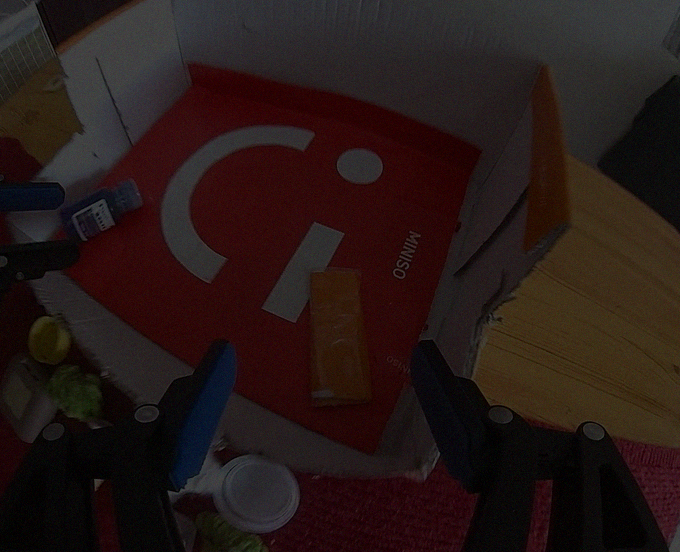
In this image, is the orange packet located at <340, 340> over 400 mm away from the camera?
no
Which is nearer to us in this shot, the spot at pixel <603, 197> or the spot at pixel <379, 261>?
the spot at pixel <379, 261>
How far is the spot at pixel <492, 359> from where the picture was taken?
about 190 mm
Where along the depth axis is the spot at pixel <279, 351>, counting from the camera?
about 182 mm
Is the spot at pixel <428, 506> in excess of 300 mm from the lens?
no
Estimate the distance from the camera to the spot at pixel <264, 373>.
about 176 mm
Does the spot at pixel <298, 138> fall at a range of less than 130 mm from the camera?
no
